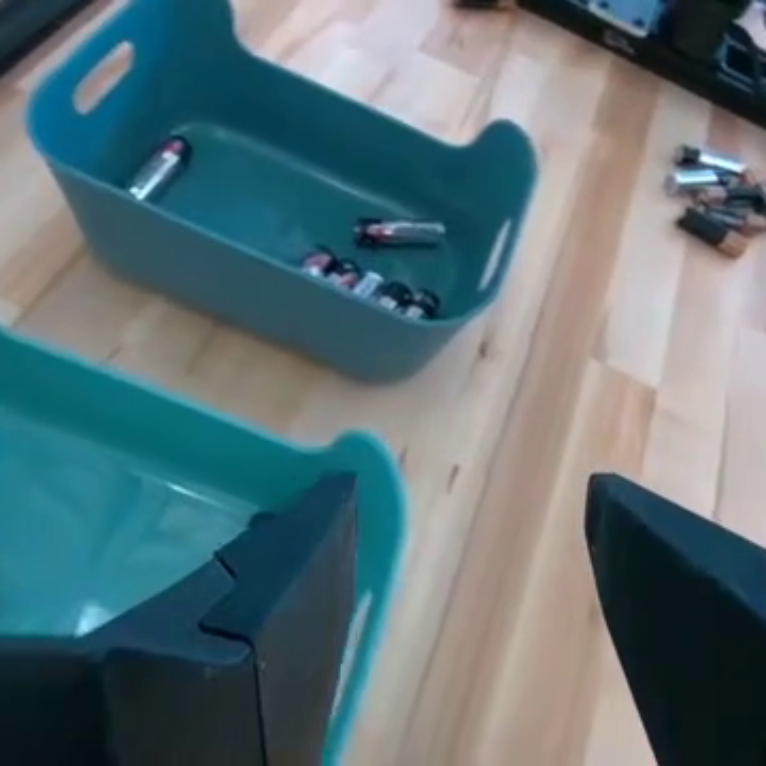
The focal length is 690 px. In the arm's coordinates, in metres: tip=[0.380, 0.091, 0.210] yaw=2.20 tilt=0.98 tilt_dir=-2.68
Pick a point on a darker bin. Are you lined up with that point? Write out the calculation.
Darker bin: at (369, 264)
Going straight down, the gripper lands at: (357, 676)
Error right in the picture ≈ 0.005 m
Error up in the picture ≈ 0.223 m
Picture right, in the arm's axes = (cos(yaw), sin(yaw)) = (cos(2.20), sin(2.20)) = (-0.589, 0.808)
Picture up, in the arm's axes = (-sin(yaw), cos(yaw)) = (-0.808, -0.589)
Move = error right × picture right + error up × picture up = 0.005 × (-0.589, 0.808) + 0.223 × (-0.808, -0.589) = (-0.183, -0.127) m
New position = tip + move = (0.380, 0.091) + (-0.183, -0.127) = (0.197, -0.036) m
Distance to move = √((-0.183)² + (-0.127)²) = 0.223 m
Lined up (within 0.02 m)? 0.223 ≥ 0.02, so no
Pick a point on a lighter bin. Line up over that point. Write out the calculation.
Lighter bin: at (69, 494)
Going straight down, the gripper lands at: (357, 676)
Error right in the picture ≈ -0.112 m
Error up in the picture ≈ 0.078 m
Picture right, in the arm's axes = (cos(yaw), sin(yaw)) = (cos(2.20), sin(2.20)) = (-0.589, 0.808)
Picture up, in the arm's axes = (-sin(yaw), cos(yaw)) = (-0.808, -0.589)
Move = error right × picture right + error up × picture up = -0.112 × (-0.589, 0.808) + 0.078 × (-0.808, -0.589) = (0.003, -0.136) m
New position = tip + move = (0.380, 0.091) + (0.003, -0.136) = (0.383, -0.045) m
Distance to move = √(0.003² + (-0.136)²) = 0.136 m
Lined up before the move (within 0.02 m)? 0.136 ≥ 0.02, so no
